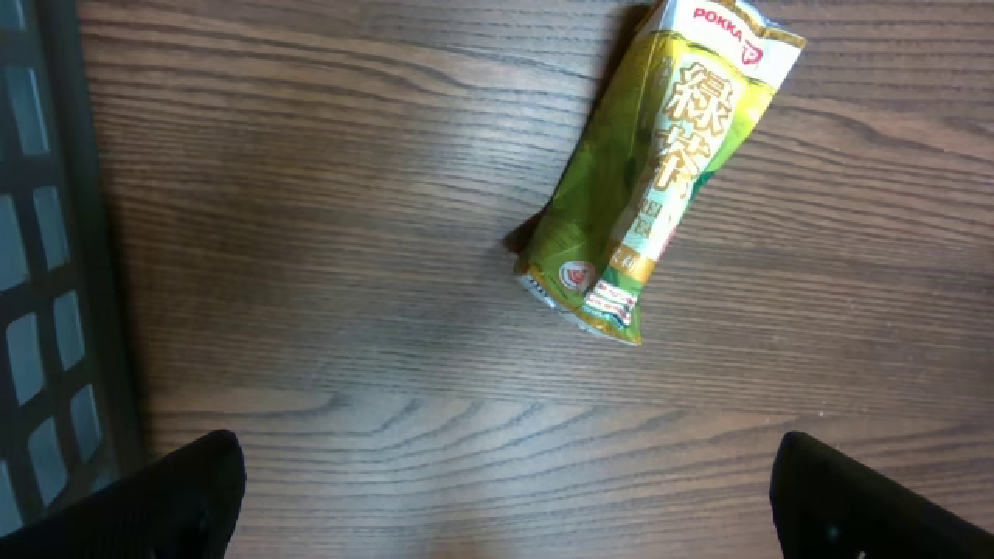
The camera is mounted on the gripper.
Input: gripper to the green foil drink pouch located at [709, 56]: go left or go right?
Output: right
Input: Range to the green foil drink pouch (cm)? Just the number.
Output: 17.2
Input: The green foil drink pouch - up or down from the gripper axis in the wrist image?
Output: up
